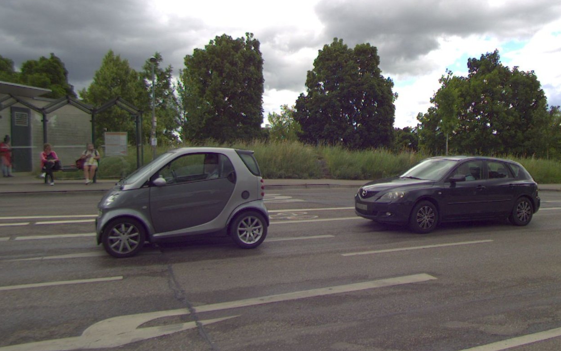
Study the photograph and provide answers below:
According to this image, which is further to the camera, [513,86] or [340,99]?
[513,86]

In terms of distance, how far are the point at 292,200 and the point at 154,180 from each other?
583 cm

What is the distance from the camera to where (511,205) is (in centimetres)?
914

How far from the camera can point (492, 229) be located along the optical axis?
26.1 ft

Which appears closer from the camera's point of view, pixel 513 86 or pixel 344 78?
pixel 344 78

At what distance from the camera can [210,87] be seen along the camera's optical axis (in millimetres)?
29898

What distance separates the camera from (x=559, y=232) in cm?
788

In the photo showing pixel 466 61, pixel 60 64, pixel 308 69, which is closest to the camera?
pixel 308 69

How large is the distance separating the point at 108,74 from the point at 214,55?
937 centimetres

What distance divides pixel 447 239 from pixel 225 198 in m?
3.66

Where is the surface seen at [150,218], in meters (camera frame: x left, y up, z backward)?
(1.85, -0.59, -6.62)

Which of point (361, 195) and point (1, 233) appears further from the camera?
point (361, 195)

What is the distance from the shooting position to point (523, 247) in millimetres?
6612

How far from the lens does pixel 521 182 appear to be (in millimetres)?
9210

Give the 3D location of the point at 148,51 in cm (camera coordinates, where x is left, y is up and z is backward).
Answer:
(685, 626, -2377)

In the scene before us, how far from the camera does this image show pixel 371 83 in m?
30.1

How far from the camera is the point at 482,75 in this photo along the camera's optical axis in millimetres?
31712

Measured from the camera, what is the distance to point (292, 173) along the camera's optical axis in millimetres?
20127

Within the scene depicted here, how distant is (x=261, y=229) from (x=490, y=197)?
4.93m

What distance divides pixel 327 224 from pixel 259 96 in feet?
83.0

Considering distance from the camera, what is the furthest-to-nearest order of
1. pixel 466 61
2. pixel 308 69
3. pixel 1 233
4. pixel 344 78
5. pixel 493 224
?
pixel 466 61, pixel 308 69, pixel 344 78, pixel 493 224, pixel 1 233

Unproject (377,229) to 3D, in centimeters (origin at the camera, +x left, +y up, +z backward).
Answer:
(-179, -95, -811)

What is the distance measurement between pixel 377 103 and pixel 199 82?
40.5ft
